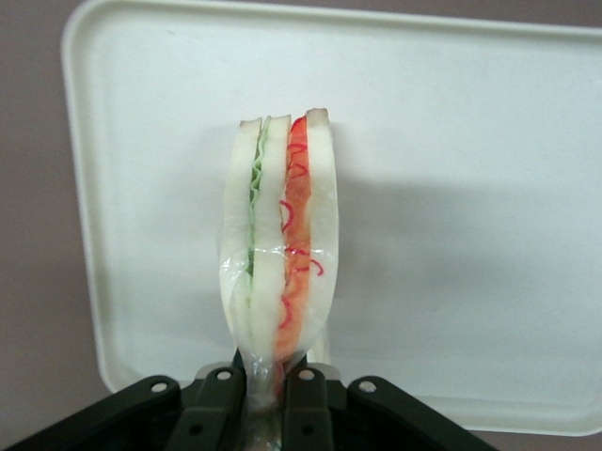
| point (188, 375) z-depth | 0.270m |
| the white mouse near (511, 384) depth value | White mouse not found |
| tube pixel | No tube in this image |
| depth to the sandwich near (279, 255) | 0.146m |
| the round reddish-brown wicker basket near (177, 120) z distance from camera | Round reddish-brown wicker basket not visible |
